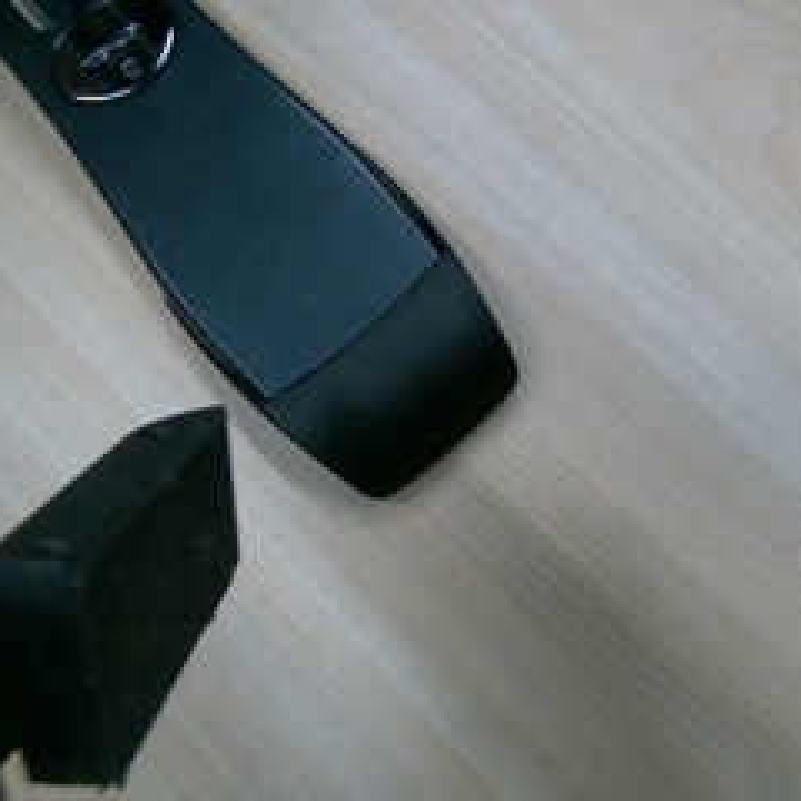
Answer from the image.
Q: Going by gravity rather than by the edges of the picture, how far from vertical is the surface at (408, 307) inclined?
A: roughly 82°
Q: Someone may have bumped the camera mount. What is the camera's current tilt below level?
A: roughly 75°
